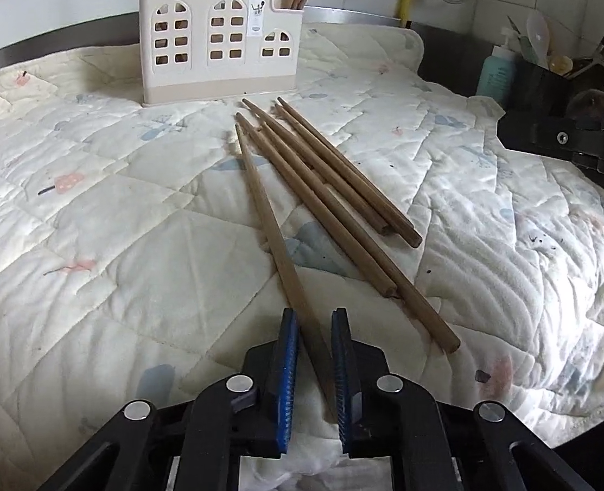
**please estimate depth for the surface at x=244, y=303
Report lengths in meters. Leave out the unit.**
0.137

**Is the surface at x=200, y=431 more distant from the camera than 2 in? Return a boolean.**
true

